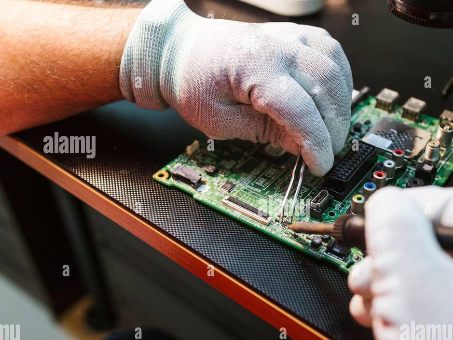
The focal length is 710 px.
I'd like the distance from the camera to the green circuit board at pixel (271,170). Answer in cm. A rough figure will do. Number only.
52

I'd like the distance from the camera to the metal tweezers at pixel (290,188). Answer in cm. A rough figure will do. Number only.
49

What's the spatial distance between the metal tweezers at pixel (290,188) and the green circuit board at pixel (271,170)? Answer in cm. A rough figure will do. Number only.
4

